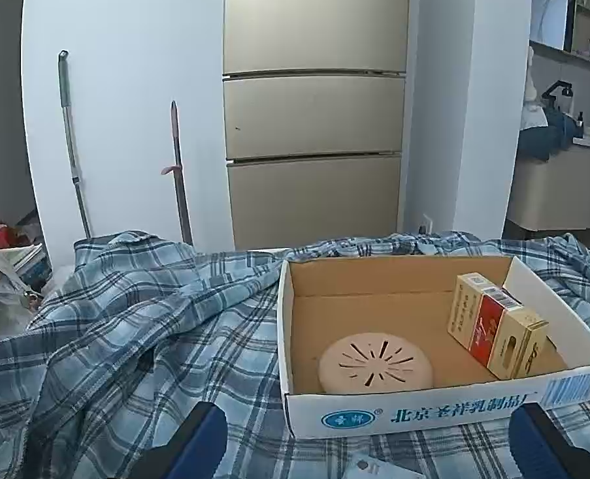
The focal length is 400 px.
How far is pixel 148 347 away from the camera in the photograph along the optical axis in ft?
0.972

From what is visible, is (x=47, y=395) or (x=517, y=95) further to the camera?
(x=517, y=95)

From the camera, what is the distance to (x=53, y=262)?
1659mm

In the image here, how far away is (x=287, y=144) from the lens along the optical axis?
113.4cm

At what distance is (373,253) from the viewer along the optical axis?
0.435 m

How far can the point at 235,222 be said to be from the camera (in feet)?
3.946

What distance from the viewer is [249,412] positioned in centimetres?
25.3

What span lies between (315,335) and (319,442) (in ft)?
0.379

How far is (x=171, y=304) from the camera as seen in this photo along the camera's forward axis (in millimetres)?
358

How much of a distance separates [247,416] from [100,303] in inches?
7.71

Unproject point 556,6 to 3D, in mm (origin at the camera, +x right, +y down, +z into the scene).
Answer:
(1253, -1297, 1506)

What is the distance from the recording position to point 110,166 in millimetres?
1552

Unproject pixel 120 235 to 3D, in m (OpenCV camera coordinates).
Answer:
(-0.207, -0.010, 0.444)

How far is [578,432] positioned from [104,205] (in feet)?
5.792

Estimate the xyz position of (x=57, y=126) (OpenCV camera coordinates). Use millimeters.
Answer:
(-1017, -501, 1443)

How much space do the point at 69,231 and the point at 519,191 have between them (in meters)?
1.923

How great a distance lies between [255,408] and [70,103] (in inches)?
64.68

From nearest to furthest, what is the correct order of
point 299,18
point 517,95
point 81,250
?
point 81,250, point 299,18, point 517,95

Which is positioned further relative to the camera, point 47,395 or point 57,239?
point 57,239

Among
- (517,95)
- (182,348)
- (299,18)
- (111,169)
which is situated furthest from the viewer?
(111,169)

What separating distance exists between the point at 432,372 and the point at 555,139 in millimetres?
1370

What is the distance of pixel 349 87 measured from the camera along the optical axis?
108.6 centimetres

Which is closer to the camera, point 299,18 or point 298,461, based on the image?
point 298,461
